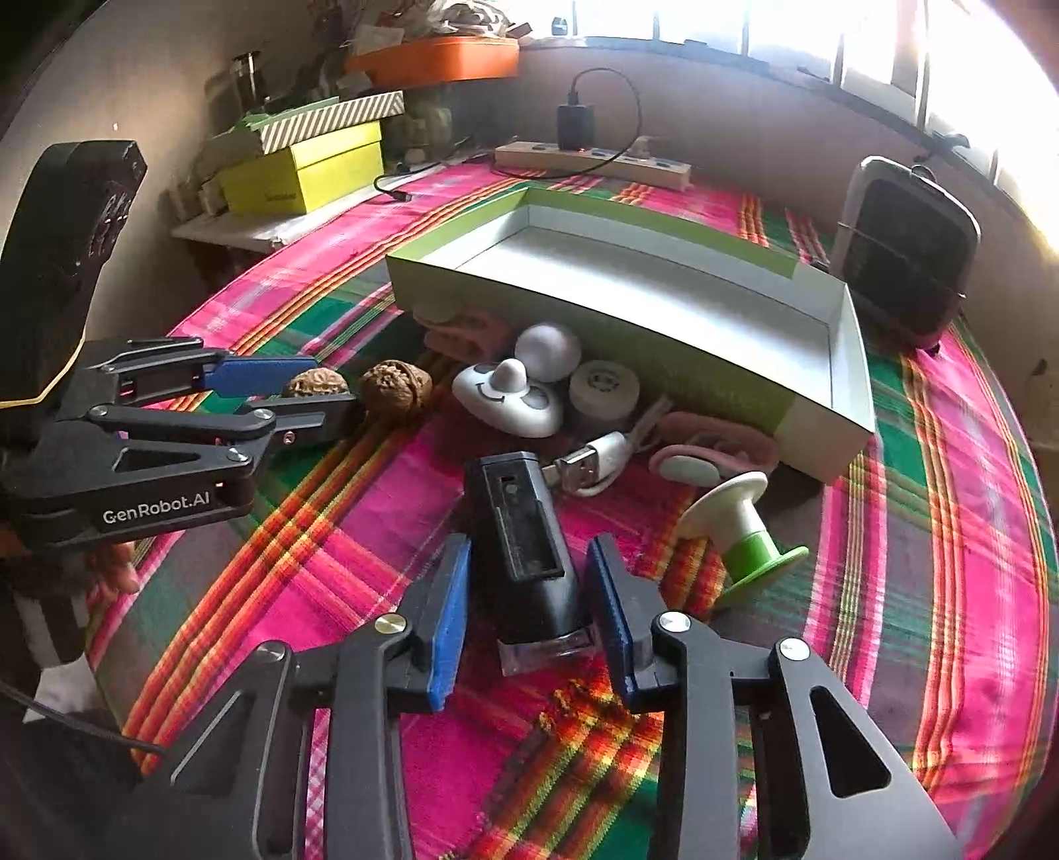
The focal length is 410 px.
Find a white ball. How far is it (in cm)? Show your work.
Position in the image: (550, 348)
Opposite edges: (525, 330), (569, 374)
Size in pixels = √((569 - 525)² + (374 - 330)²) = 62 px
Real size ≈ 2.4 cm
Depth = focal length × real size / size in pixels = 410 × 2.4 / 62 = 15.9 cm
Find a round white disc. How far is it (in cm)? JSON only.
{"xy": [605, 389], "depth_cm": 14.9}
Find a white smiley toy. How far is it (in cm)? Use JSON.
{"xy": [509, 397], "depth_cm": 14.3}
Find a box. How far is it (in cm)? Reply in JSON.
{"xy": [596, 311], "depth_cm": 15.0}
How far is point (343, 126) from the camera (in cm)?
35.7
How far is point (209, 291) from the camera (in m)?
0.710
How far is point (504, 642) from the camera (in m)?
0.097
